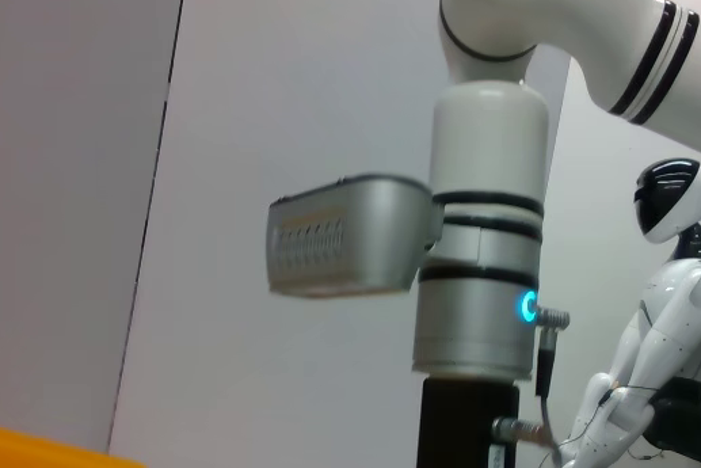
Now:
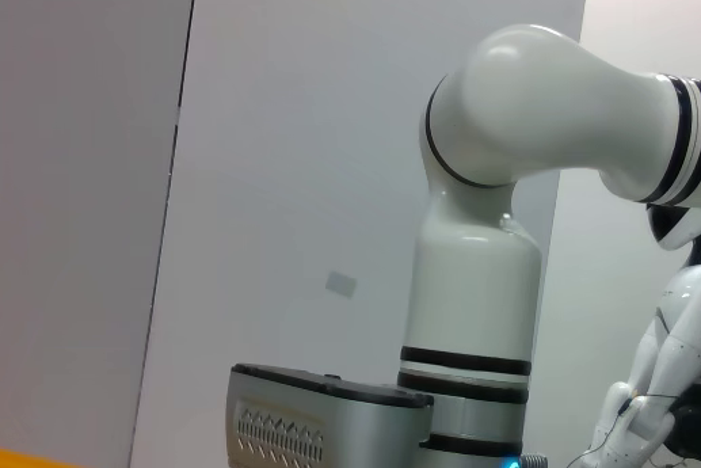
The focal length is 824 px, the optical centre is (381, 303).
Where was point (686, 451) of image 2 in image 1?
[664, 442]
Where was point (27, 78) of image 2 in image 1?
[15, 46]
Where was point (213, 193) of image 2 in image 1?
[201, 170]
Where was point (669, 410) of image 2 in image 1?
[649, 402]
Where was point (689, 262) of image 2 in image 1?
[674, 256]
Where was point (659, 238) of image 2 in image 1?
[646, 231]
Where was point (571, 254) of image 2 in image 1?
[558, 244]
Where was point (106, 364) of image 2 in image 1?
[88, 340]
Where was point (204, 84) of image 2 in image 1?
[195, 60]
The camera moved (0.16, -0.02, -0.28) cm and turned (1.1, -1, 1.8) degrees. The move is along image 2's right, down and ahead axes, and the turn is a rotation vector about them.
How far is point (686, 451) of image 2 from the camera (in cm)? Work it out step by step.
Same point in image 1: (664, 442)
Lens distortion: small
With the camera's turn undone = (664, 442) rotated by (-1.1, 1, -1.8) degrees = (686, 450)
Shift in y = 450 - 451 = -1 px, too small to triangulate
Depth by eye ≈ 188.6 cm
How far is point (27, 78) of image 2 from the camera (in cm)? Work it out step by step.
Same point in image 1: (15, 46)
Lens distortion: small
With the camera's turn undone = (15, 46) rotated by (-1.1, 1, -1.8) degrees = (27, 76)
Shift in y = 76 - 78 = -2 px, too small to triangulate
Depth by eye ≈ 63.2 cm
